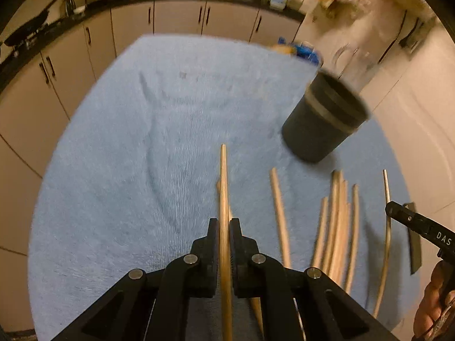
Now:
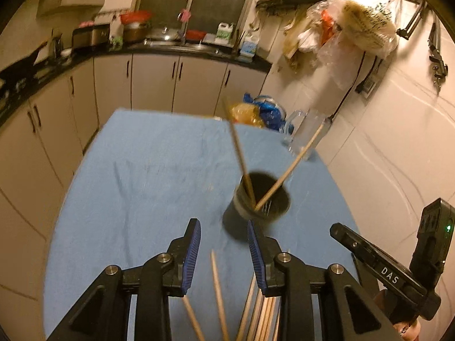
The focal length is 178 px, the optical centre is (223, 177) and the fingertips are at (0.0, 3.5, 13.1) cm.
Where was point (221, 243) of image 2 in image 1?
[283, 161]
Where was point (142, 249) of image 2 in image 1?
[173, 159]
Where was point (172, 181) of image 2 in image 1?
[215, 88]
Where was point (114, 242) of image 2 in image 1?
[133, 154]
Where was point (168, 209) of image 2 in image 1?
[212, 114]
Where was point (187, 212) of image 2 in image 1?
[237, 119]
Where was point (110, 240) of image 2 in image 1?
[126, 151]
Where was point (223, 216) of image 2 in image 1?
[282, 131]
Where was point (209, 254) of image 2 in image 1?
[270, 173]
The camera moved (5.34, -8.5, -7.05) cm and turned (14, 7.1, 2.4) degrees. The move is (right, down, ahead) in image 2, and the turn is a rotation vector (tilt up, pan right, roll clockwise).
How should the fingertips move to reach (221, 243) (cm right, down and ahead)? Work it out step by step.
Match in image 1: (283, 161)
Lens distortion: too large to triangulate
Depth by eye ≈ 29.7 cm
Right of the camera ≈ -0.4 cm
Down from the camera ≈ 11.6 cm
From the fingertips = (right, down, depth) − fingertips = (-0.4, 11.6, 29.7) − (0.0, 3.5, 13.1) = (-0.4, 8.1, 16.6) cm
Between the fingers? no
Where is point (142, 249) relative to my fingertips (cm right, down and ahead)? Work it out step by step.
Match in image 1: (173, 159)
Lens distortion: too large to triangulate
Depth by eye ≈ 25.0 cm
Right of the camera ≈ -13.2 cm
Down from the camera ≈ 11.6 cm
From the fingertips = (right, down, depth) − fingertips = (-13.2, 11.6, 25.0) − (0.0, 3.5, 13.1) = (-13.2, 8.1, 11.9) cm
Between the fingers? no
